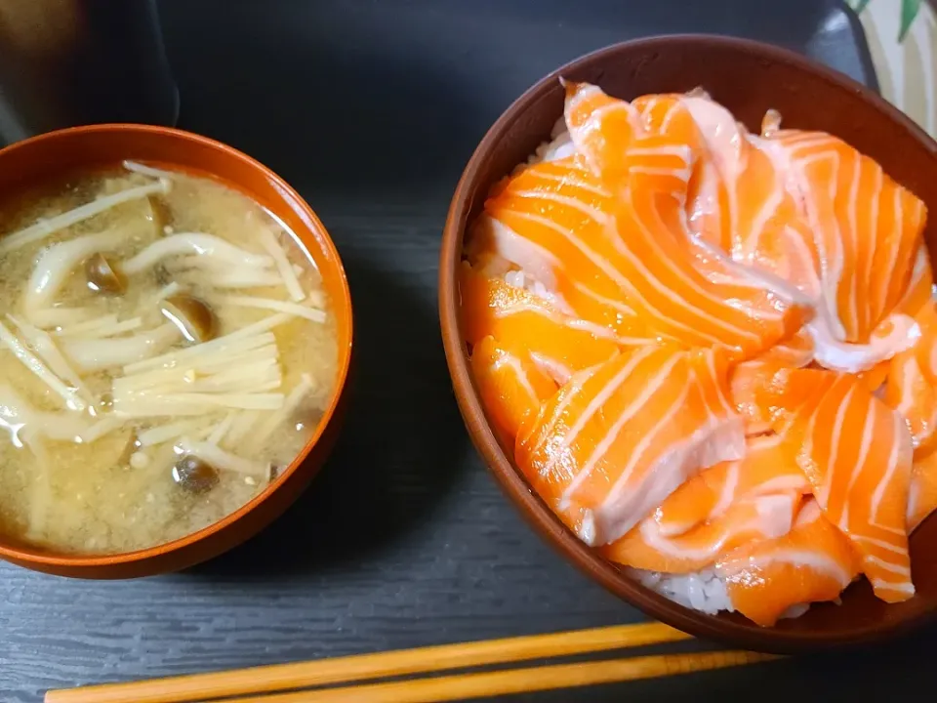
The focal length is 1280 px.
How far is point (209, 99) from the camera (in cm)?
40.5
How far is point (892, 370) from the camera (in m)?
0.340
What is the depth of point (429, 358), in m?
0.374
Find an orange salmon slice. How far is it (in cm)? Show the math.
Position in the image: (664, 234)
Endpoints: (574, 84), (744, 355)
Size in pixels = sqrt((744 - 574)^2 + (355 - 84)^2) = 320 px
Actual size ≈ 8.3 cm
Depth = focal length * actual size / size in pixels = 1280 * 8.3 / 320 = 33.2 cm
